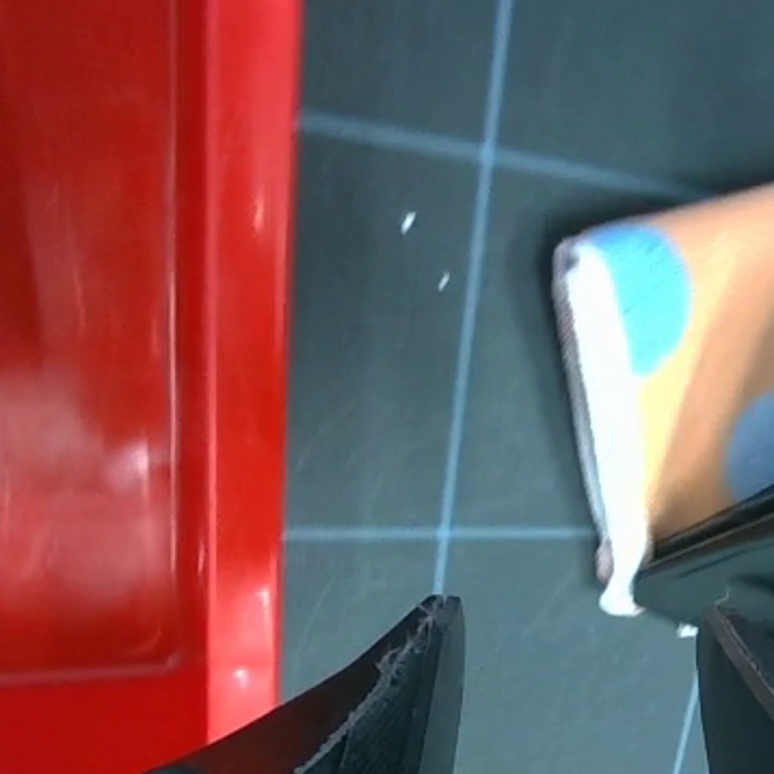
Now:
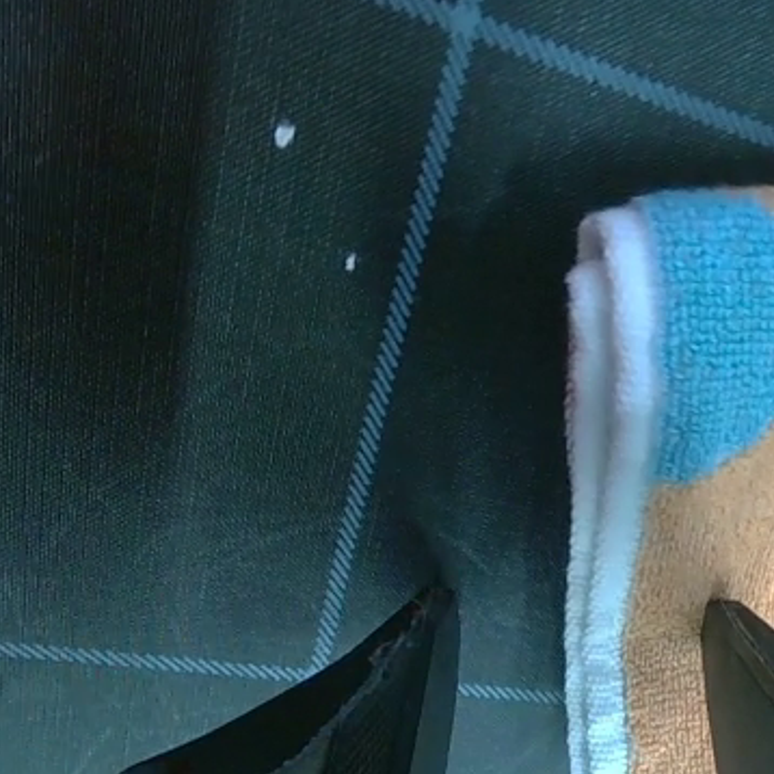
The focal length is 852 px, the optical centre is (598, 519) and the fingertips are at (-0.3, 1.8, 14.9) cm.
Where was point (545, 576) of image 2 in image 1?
[567, 446]
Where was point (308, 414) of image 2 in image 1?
[429, 368]
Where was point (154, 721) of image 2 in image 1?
[355, 574]
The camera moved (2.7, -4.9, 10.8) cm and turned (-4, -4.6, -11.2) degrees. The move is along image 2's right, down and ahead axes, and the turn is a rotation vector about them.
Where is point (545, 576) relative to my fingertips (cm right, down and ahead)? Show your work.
Same point in image 1: (567, 446)
Lens distortion: small
With the camera's turn undone = (567, 446) rotated by (4, 4.6, 11.2) degrees = (656, 388)
Disparity in y = 388 - 576 = -188 px
Pixels from centre = 388 - 519 = -131 px
Depth = (focal length * move down - pixels from centre * move ahead) / disparity = (852 * (-4.9) - (-131) * 10.8) / (-188) = (-4174.8 - (-1414.8)) / (-188) = -2760 / (-188) = 14.7 cm
Right of the camera = (x - centre x) * depth / focal length = (545 - 598) * 14.7 / 852 = -0.9 cm
Down from the camera = (y - centre y) * depth / focal length = (576 - 519) * 14.7 / 852 = 1.0 cm
Offset = (right, down, depth) - fingertips = (-0.9, 1.0, 14.7) - (-0.3, 1.8, 14.9) = (-0.6, -0.8, -0.2) cm
If I closed now, would that point be between the fingertips? maybe
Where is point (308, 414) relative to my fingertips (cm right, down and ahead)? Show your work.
Same point in image 1: (429, 368)
Lens distortion: small
With the camera's turn undone = (429, 368) rotated by (4, 4.6, 11.2) degrees = (535, 285)
Disparity in x = 535 - 308 = 227 px
Pixels from centre = 535 - 598 = -63 px
Depth = (focal length * move right - pixels from centre * move ahead) / disparity = (852 * 2.7 - (-63) * 10.8) / 227 = (2300.4 - (-680.4)) / 227 = 2980.8 / 227 = 13.1 cm
Right of the camera = (x - centre x) * depth / focal length = (308 - 598) * 13.1 / 852 = -4.5 cm
Down from the camera = (y - centre y) * depth / focal length = (414 - 519) * 13.1 / 852 = -1.6 cm
Offset = (right, down, depth) - fingertips = (-4.5, -1.6, 13.1) - (-0.3, 1.8, 14.9) = (-4.2, -3.4, -1.8) cm
If I closed now, would that point be between the fingertips? no
